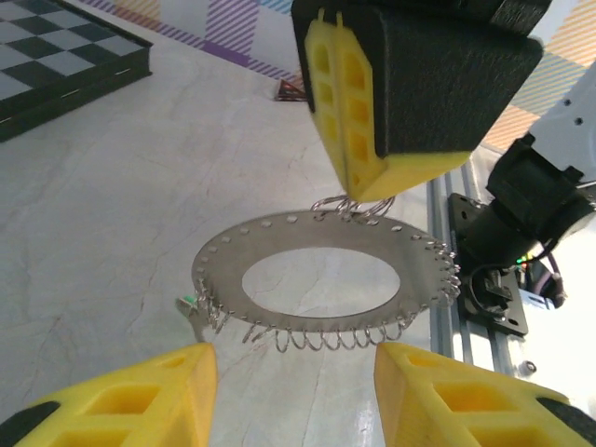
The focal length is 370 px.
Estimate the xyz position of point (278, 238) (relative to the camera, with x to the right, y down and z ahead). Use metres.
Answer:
(-0.005, 0.006, 0.145)

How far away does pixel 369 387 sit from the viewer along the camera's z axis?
0.275 metres

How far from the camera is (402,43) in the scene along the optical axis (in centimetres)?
8.2

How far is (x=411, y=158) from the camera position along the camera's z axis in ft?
0.344

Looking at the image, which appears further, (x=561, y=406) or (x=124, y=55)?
(x=124, y=55)

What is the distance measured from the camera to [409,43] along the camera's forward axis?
8.3cm

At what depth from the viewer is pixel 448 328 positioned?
340 millimetres

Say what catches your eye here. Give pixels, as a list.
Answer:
- keyring (424,270)

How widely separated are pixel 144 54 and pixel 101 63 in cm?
7.5

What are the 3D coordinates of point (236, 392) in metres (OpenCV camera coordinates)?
(-0.039, 0.115, 0.249)

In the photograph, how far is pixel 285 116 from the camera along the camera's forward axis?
0.523 meters

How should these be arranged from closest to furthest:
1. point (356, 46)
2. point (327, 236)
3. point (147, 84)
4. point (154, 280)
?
point (356, 46) → point (327, 236) → point (154, 280) → point (147, 84)

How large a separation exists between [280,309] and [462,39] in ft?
0.821

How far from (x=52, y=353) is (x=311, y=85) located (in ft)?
0.770

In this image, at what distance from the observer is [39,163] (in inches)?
13.31

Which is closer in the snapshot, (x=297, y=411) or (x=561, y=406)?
(x=561, y=406)

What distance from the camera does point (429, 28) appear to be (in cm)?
8.4

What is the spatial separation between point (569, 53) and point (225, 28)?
547 mm
